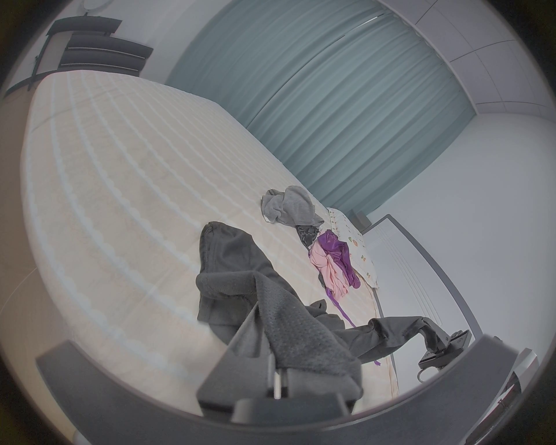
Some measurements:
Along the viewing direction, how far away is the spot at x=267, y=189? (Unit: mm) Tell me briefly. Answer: I'd estimate 648 millimeters.
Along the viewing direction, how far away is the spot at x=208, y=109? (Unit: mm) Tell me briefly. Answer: I'd estimate 835 millimeters.
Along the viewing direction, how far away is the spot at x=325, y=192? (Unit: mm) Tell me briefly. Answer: I'd estimate 1636 millimeters.
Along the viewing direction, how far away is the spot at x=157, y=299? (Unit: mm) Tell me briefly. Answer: I'd estimate 156 millimeters.
